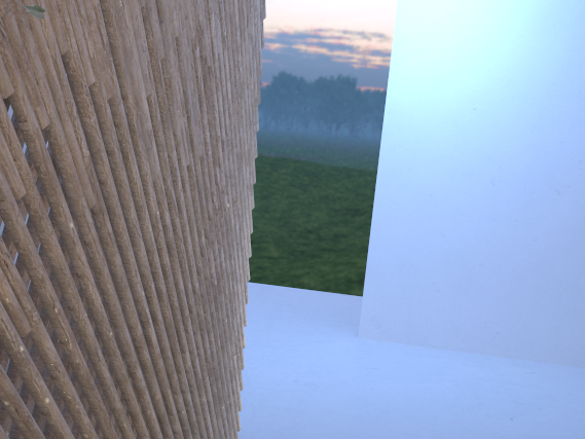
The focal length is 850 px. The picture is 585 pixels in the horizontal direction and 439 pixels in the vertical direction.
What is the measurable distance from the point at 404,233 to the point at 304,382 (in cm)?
231

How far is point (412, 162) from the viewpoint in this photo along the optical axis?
8648 mm

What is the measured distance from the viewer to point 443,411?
6447mm

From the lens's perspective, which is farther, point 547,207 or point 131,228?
point 547,207

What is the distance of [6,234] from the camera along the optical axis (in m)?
1.59

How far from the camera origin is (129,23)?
2081mm

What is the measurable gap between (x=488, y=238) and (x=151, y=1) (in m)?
6.67

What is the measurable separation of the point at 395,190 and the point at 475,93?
106cm

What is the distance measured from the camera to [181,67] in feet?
8.75

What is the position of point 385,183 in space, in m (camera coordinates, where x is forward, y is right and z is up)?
(8.71, 0.88, 0.30)

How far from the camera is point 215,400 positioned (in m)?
3.60

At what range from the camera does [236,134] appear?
3727 mm

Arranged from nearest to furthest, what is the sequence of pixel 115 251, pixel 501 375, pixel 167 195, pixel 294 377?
1. pixel 115 251
2. pixel 167 195
3. pixel 294 377
4. pixel 501 375

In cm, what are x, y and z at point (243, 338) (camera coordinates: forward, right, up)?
(438, -25, -58)

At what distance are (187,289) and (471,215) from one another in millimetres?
6037

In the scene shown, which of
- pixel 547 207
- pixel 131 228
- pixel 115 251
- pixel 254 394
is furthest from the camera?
pixel 547 207

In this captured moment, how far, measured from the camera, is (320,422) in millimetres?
5917

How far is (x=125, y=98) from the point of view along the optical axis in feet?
6.92

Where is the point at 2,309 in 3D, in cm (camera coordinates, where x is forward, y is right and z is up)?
(137, -45, -14)

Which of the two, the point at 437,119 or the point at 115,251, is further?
the point at 437,119

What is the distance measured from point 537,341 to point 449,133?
2106mm

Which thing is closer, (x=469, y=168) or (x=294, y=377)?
(x=294, y=377)

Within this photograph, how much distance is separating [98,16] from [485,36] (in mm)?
7009
